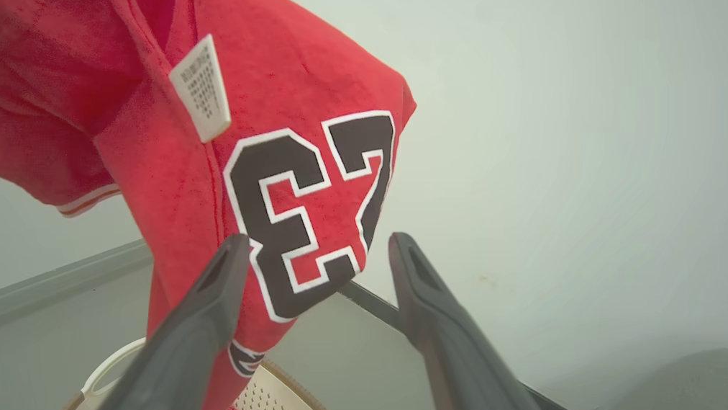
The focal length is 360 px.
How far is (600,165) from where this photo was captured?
0.48 m

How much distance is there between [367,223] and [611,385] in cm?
60.9

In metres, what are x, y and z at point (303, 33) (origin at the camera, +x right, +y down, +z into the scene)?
(-0.024, -0.067, 0.139)

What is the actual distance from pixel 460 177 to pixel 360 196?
47.3cm

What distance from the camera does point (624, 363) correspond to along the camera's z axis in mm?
510

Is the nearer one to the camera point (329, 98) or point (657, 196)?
point (329, 98)

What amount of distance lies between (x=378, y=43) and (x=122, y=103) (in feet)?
1.78

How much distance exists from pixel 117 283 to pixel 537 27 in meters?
0.85

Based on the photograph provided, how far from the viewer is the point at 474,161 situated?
565 millimetres

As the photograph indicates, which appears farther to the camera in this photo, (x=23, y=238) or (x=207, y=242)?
(x=23, y=238)

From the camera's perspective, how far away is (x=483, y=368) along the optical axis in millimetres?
63

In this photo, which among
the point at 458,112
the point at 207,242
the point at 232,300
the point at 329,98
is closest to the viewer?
the point at 232,300

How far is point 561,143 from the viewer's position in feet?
1.63

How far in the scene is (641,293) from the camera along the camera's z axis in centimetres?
48.1

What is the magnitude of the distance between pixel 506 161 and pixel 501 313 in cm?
25.9

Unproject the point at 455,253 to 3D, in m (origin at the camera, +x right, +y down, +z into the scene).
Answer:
(0.162, 0.086, 0.618)

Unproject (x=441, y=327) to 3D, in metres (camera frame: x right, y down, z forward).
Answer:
(0.016, 0.026, 0.073)

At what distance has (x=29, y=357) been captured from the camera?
0.46 metres

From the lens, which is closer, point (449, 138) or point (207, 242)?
point (207, 242)

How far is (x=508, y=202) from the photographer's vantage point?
0.55m

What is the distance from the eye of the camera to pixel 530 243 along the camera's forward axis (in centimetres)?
54.7

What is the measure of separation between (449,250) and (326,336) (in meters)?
0.31

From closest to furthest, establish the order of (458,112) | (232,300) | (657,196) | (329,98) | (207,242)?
(232,300) < (207,242) < (329,98) < (657,196) < (458,112)
